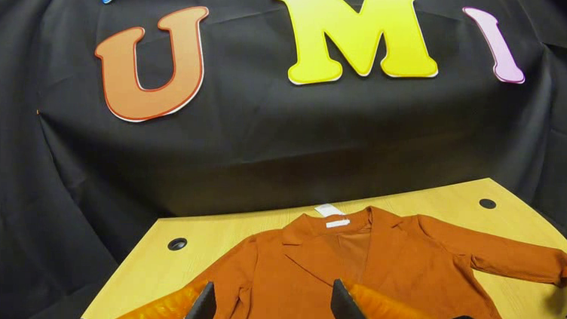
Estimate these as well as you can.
Question: Give the depth of the black cloth wall at (247, 151) relative to the camera.
Answer: Looks like 0.509 m.

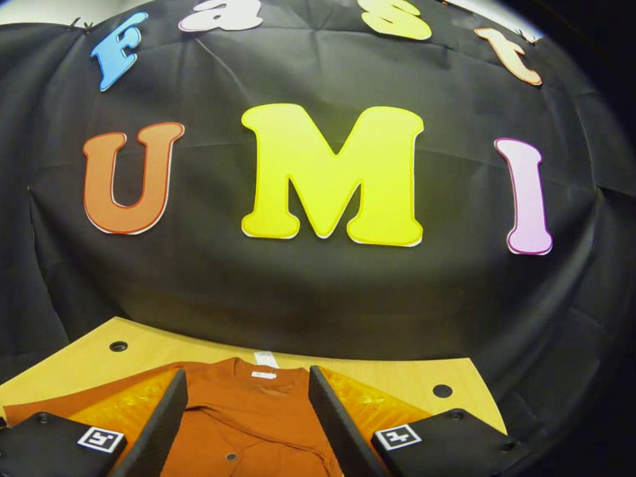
Question: Give the depth of the point at (140, 279) relative to the camera.
Answer: Looks like 0.548 m.

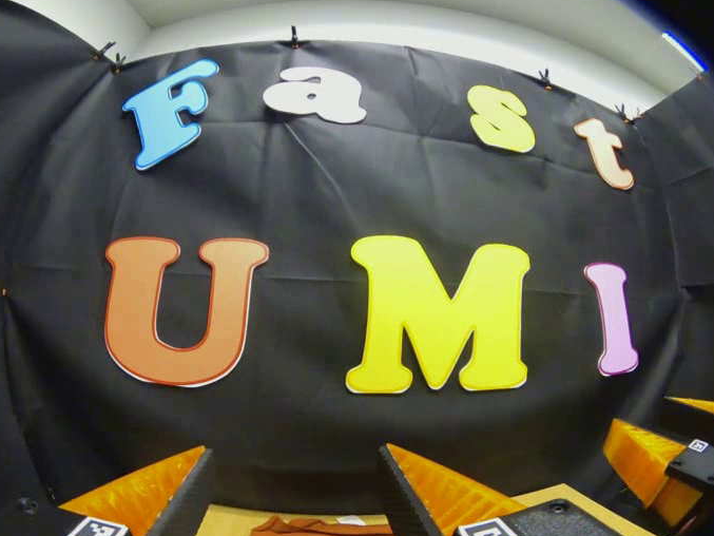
Question: Give the depth of the point at (246, 531) relative to the camera.
Answer: Looks like 0.397 m.

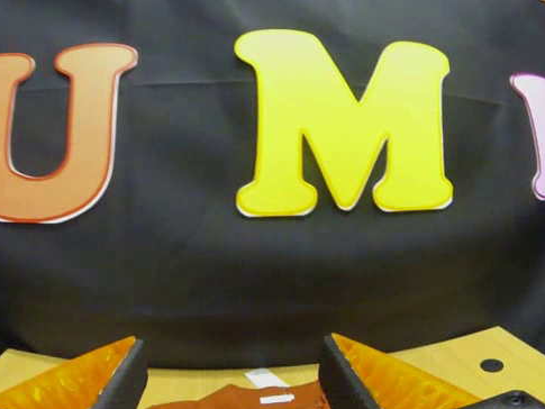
Question: Give the depth of the small white label at (264, 379) relative to the camera.
Answer: Looks like 0.544 m.

